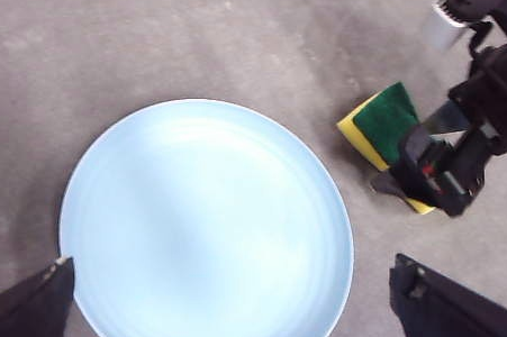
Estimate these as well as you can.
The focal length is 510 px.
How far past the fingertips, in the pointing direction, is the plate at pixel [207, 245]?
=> approx. 0.204 m
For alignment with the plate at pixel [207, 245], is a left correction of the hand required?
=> yes
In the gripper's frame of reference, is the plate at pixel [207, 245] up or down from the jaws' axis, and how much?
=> down 0.104 m
